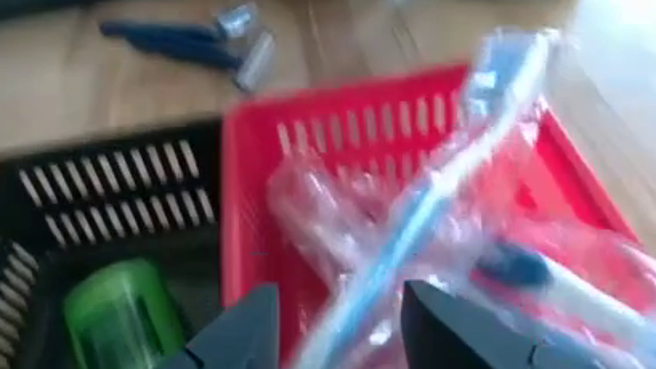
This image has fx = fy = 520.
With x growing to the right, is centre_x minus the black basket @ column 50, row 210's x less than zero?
no

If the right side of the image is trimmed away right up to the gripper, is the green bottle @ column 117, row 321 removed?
no

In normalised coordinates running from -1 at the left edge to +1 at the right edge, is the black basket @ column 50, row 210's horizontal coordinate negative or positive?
negative

